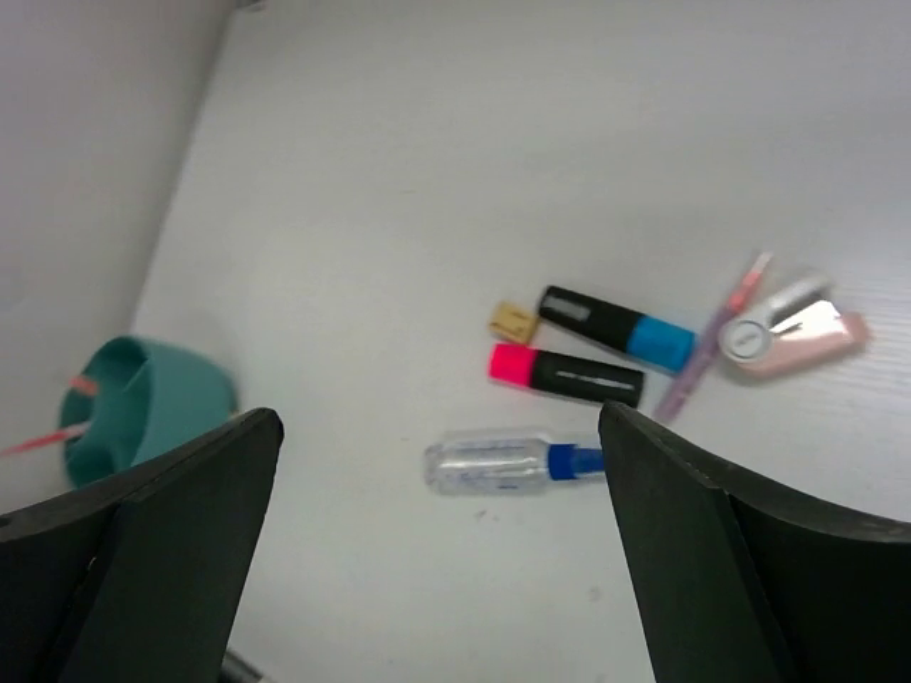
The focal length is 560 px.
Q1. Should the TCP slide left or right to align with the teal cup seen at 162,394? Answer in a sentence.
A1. With the gripper as reference, the teal cup seen at 162,394 sits to the left.

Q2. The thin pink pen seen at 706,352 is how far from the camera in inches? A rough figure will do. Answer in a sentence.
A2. From where the picture was taken, the thin pink pen seen at 706,352 is about 13 in away.

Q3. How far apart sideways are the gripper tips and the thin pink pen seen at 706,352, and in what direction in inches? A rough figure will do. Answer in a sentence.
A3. Centering the tool tip on the thin pink pen seen at 706,352 calls for a sideways translation of 6 in to the right.

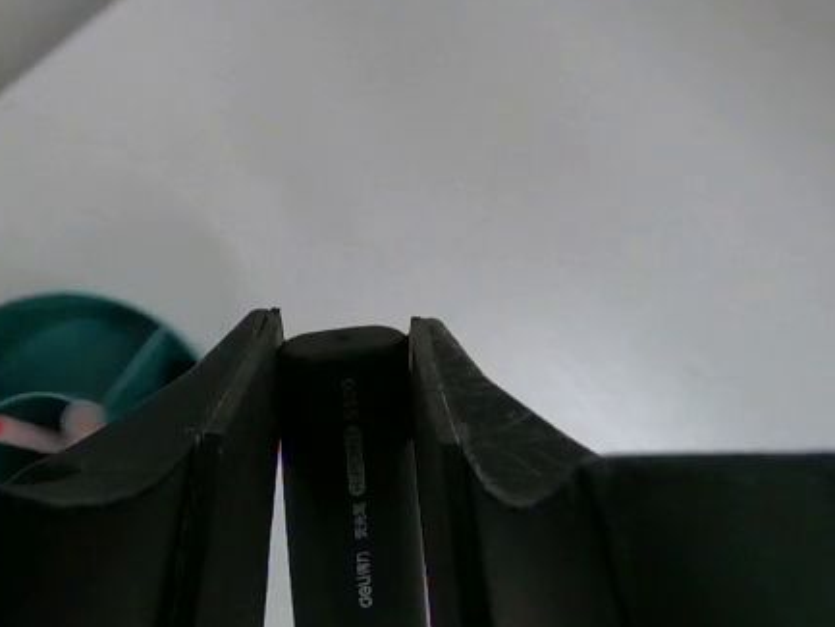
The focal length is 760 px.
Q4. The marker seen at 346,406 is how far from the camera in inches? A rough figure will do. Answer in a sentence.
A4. From where the picture was taken, the marker seen at 346,406 is about 5 in away.

